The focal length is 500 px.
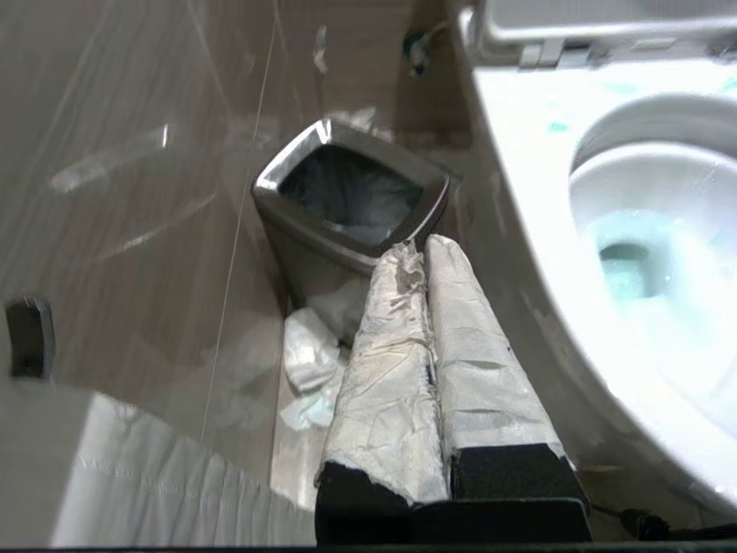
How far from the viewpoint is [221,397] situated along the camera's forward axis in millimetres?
555

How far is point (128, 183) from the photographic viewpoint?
0.375 meters

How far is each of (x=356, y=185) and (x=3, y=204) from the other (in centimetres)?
48.7

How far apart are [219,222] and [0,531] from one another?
0.438 m

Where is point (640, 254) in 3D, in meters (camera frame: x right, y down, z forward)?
(0.348, -0.028, 0.628)

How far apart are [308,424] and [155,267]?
415 mm

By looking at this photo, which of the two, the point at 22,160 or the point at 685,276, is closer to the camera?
the point at 22,160

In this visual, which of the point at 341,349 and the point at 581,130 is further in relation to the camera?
the point at 341,349

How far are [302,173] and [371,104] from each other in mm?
408

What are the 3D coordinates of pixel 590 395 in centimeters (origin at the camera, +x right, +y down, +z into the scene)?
(17.4, 9.3, 38.4)

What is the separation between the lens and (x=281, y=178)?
0.629 m

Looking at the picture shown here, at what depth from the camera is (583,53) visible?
52.7 centimetres

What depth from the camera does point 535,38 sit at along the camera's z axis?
50.7 centimetres

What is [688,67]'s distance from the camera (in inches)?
21.57

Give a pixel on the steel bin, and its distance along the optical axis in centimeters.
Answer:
(349,200), 72.8 centimeters

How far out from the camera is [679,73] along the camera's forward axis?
1.784 ft

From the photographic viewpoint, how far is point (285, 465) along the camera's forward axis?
714mm
